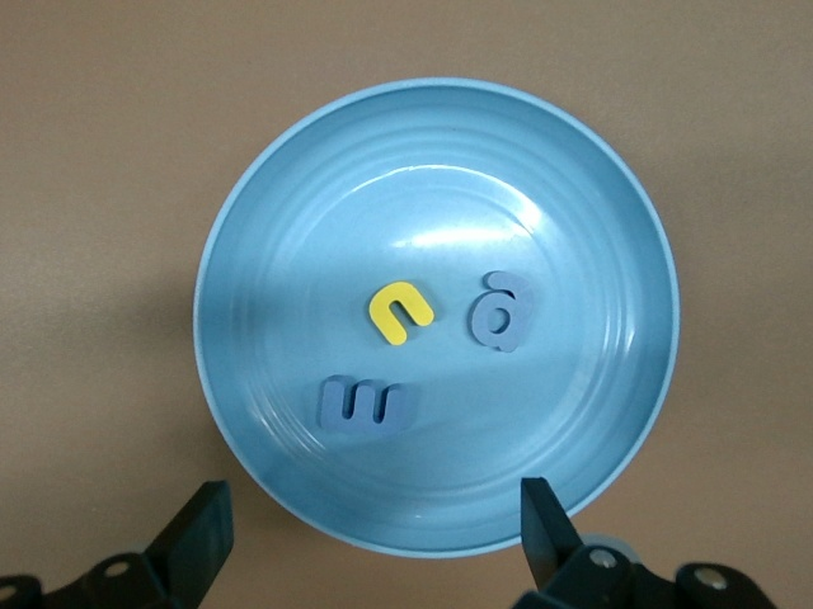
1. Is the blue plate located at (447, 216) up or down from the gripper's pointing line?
Up.
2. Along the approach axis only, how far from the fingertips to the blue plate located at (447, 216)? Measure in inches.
2.3 inches.
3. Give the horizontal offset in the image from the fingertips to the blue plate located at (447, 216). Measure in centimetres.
Right: 2.8 centimetres.
